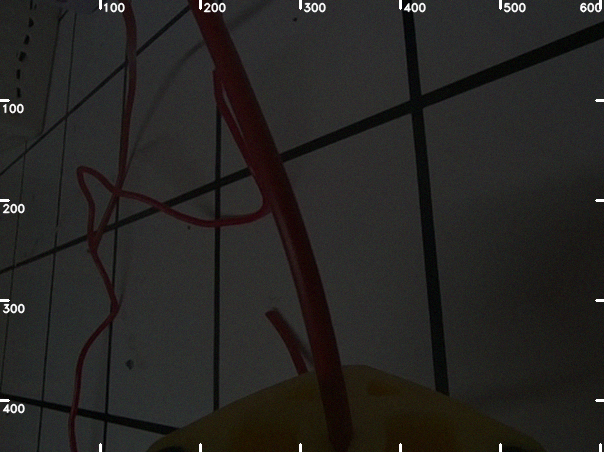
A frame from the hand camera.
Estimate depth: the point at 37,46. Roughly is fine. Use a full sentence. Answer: Looking through the camera, the point at 37,46 is about 41 cm away.
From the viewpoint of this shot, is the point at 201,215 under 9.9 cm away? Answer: No
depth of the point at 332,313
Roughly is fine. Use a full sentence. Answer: The range from the camera to the point at 332,313 is 15 cm.
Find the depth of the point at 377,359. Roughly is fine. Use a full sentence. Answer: Seen from the camera, the point at 377,359 lies at a depth of 14 cm.
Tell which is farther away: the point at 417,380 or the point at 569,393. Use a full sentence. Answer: Measured from the camera, the farther of the point at 417,380 and the point at 569,393 is the point at 417,380.
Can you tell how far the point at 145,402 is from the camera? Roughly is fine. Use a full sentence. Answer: In this image, the depth of the point at 145,402 is roughly 23 cm.
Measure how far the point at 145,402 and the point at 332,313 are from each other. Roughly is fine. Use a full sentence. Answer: The actual distance between the point at 145,402 and the point at 332,313 is close to 12 cm.
